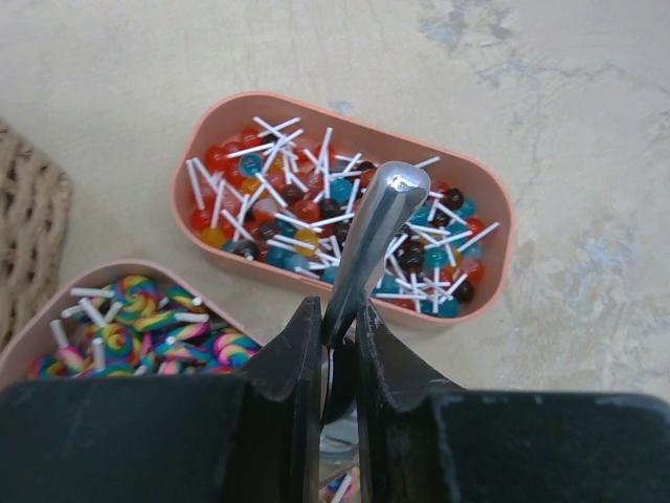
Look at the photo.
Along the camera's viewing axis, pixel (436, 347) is 25.4 centimetres out.
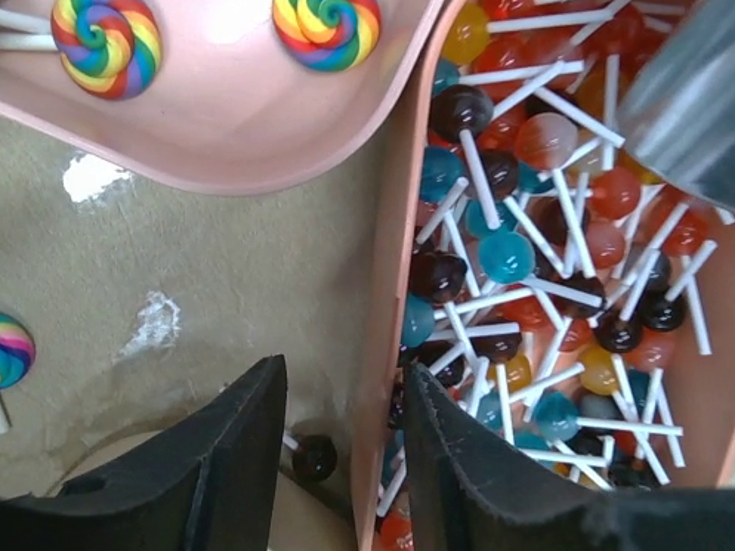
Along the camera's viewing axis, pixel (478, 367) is 15.2 centimetres out.
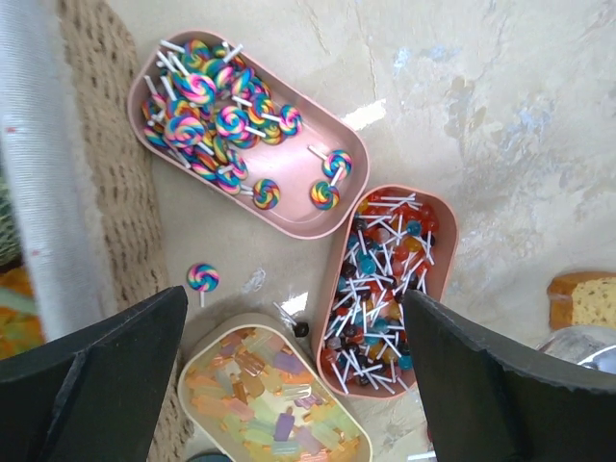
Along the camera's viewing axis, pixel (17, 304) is 15.0 centimetres out.
